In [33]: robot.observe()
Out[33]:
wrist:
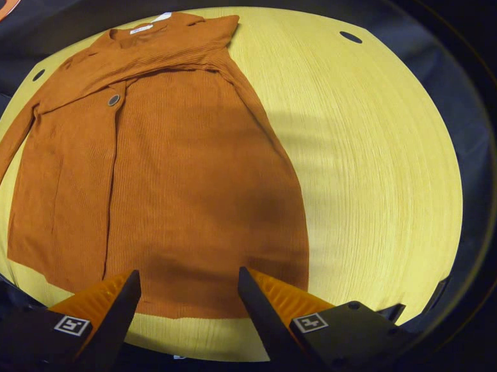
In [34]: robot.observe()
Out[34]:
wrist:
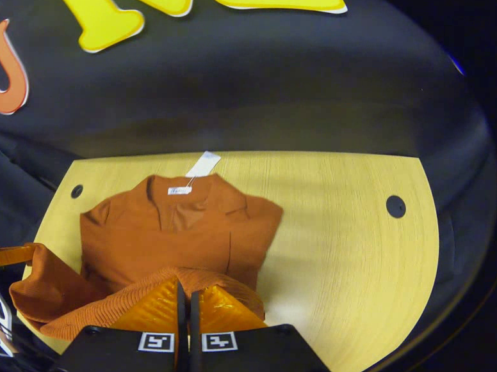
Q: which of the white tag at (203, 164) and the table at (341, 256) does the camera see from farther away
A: The white tag.
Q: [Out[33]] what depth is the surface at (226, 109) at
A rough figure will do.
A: Approx. 22 cm.
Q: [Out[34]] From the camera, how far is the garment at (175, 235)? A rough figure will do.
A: Approx. 36 cm.
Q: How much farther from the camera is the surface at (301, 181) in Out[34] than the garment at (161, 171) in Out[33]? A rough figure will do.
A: 23 cm.
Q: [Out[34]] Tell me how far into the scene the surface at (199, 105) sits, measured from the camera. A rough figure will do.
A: Approx. 31 cm.
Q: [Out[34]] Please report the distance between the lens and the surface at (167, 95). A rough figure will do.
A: Approx. 28 cm.
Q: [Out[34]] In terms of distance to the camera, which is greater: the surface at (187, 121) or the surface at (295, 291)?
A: The surface at (187, 121).
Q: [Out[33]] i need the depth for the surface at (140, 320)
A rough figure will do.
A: Approx. 16 cm.
